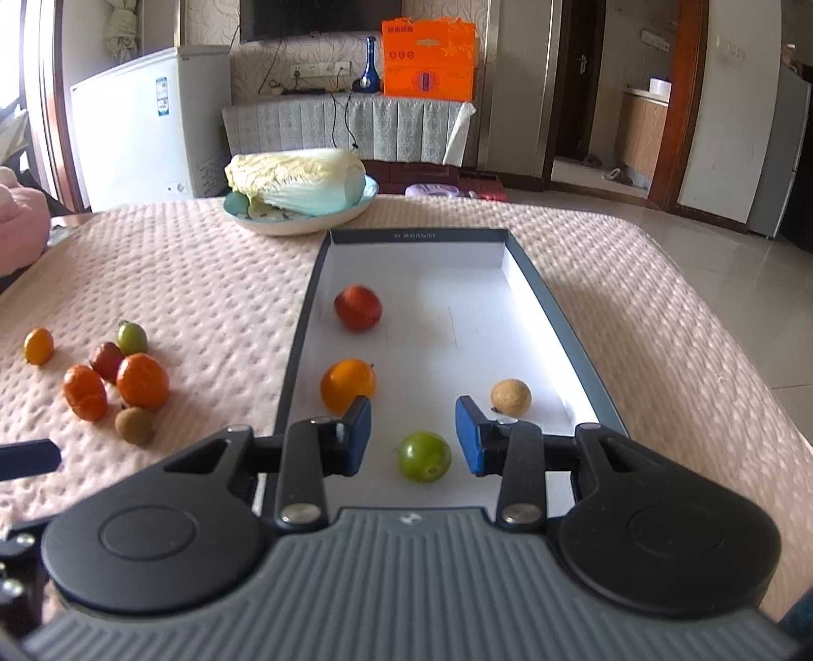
Could you tell me the width of the red fruit at pixel [356, 306] in inches? Tell me briefly.
Answer:
I'd put it at 1.3 inches.
Give an estimate of the distance between the green fruit at pixel [425, 455] and the red fruit at pixel [356, 306]. Measure in inches. Tell me briefly.
Answer:
The distance is about 5.0 inches.
